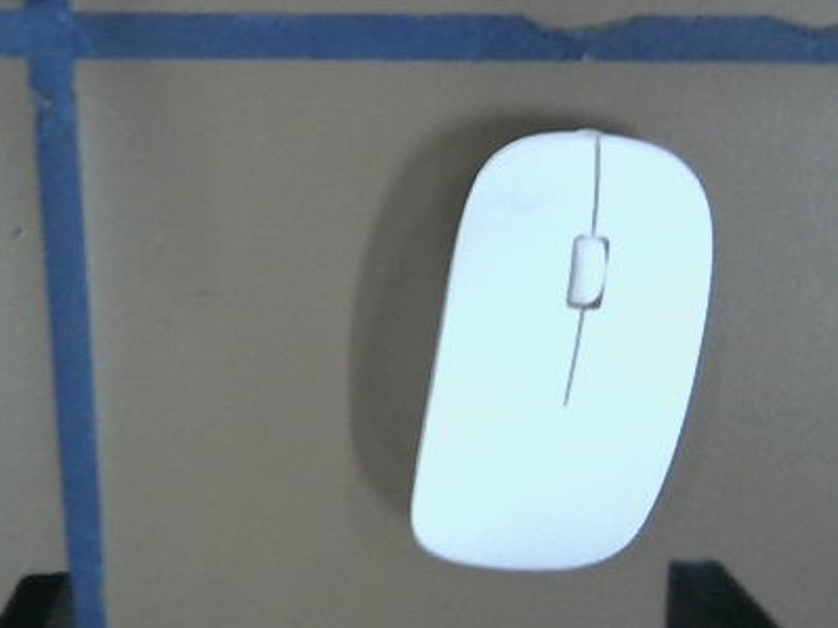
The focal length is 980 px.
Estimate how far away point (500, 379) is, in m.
0.21
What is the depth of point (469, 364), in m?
0.21
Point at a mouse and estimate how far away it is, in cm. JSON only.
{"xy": [578, 284], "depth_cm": 20.2}
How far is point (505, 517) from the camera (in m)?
0.22
